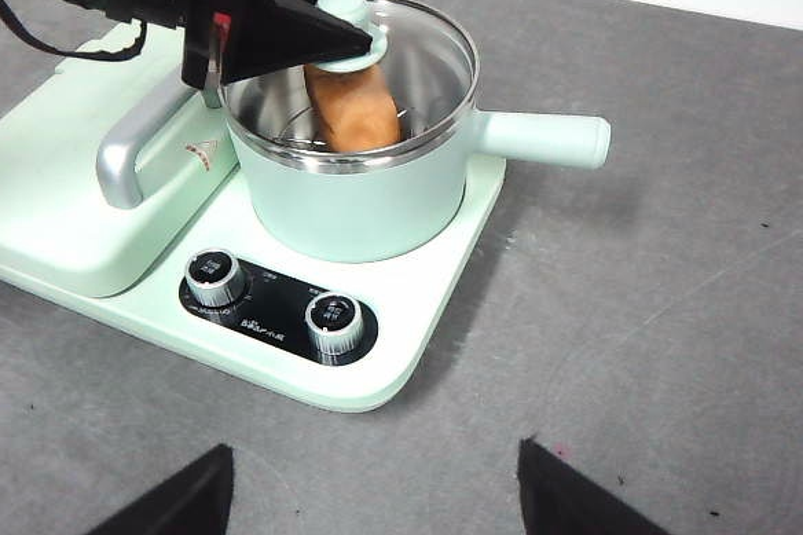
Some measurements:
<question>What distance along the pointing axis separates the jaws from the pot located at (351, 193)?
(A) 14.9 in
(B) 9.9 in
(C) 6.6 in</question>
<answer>(B) 9.9 in</answer>
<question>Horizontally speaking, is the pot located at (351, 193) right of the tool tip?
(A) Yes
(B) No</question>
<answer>(B) No</answer>
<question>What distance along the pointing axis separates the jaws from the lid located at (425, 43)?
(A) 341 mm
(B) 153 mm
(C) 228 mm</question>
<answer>(A) 341 mm</answer>
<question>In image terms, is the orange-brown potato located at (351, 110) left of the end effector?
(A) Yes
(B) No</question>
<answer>(A) Yes</answer>
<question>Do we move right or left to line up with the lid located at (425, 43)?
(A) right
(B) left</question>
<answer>(A) right</answer>
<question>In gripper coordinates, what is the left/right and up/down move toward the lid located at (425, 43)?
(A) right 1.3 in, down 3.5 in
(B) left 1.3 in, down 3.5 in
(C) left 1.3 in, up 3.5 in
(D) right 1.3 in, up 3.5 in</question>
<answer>(D) right 1.3 in, up 3.5 in</answer>
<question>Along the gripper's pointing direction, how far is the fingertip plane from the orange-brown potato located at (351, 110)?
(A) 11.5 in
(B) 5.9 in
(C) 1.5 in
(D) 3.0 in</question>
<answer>(A) 11.5 in</answer>
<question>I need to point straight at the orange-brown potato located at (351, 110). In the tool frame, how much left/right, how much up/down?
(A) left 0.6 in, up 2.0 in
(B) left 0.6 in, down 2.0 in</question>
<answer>(A) left 0.6 in, up 2.0 in</answer>
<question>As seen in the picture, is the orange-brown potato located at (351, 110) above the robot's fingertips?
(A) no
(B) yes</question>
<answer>(B) yes</answer>
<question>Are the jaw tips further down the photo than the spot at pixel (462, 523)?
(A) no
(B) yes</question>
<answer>(A) no</answer>
